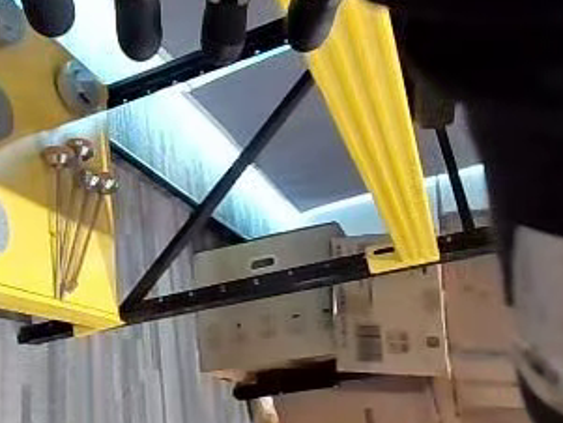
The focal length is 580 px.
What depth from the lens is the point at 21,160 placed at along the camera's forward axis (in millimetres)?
695

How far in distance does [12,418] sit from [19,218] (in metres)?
0.323

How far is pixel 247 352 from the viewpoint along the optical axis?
1354mm

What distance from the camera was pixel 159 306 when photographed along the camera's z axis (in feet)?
2.794

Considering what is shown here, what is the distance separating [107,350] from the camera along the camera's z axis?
104.9cm

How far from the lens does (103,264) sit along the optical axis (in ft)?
2.683

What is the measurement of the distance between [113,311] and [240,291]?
193 mm

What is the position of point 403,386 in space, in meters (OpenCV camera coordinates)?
(0.300, 0.447, 1.553)

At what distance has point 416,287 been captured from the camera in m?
1.293

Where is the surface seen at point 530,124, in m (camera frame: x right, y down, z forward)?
(0.038, -0.014, 0.100)

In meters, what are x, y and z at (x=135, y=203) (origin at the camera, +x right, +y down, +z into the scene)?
(-0.322, -0.018, 1.251)

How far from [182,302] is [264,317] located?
524 millimetres

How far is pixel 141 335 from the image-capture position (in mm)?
1180

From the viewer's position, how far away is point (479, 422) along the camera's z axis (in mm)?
1503

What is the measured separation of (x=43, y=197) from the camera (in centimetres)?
72.2
